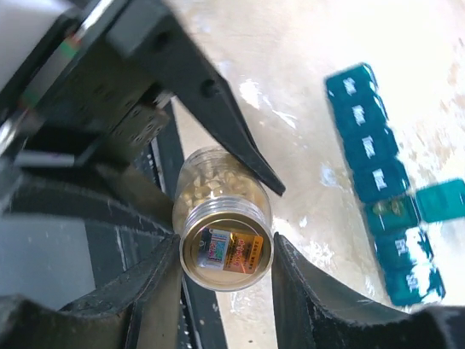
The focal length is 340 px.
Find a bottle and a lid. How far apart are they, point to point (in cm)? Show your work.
Bottle: at (221, 209), depth ≈ 13.5 cm
Lid: at (447, 200), depth ≈ 23.8 cm
Difference across the image ≈ 15.9 cm
Depth difference = 23.8 - 13.5 = 10.3 cm
Distance = sqrt(difference across the image^2 + depth difference^2) = sqrt(15.9^2 + 10.3^2) = 18.9 cm
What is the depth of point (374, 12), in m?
0.300
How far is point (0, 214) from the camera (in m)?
0.123
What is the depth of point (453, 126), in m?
0.273
